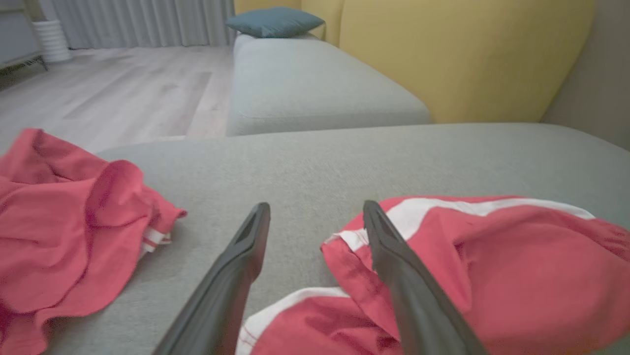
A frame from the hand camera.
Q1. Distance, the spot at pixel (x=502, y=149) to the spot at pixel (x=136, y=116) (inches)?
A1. 63.8 in.

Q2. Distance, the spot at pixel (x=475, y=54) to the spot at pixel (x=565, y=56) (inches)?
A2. 9.1 in.

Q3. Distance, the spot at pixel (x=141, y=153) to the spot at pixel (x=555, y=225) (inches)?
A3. 19.8 in.

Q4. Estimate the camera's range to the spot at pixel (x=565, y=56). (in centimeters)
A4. 55.8 cm.

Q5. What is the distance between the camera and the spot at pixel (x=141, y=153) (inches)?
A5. 14.0 in.

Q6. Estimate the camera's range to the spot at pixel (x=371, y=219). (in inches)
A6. 3.7 in.

